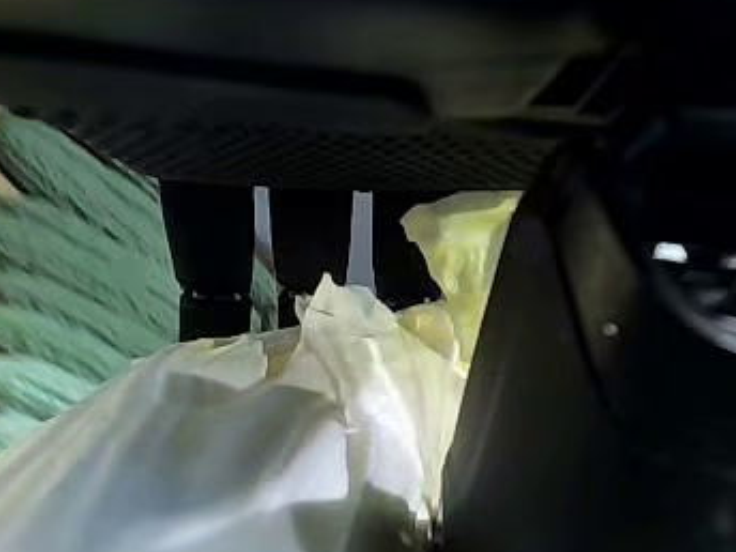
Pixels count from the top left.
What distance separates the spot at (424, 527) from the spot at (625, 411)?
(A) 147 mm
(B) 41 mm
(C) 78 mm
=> (B)
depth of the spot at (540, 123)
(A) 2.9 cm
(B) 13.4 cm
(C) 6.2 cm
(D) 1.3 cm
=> (C)
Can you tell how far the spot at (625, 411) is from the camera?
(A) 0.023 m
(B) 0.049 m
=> (B)
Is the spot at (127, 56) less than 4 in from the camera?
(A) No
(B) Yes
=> (B)
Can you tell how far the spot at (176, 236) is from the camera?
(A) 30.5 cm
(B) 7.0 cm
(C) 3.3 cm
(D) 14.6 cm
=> (D)
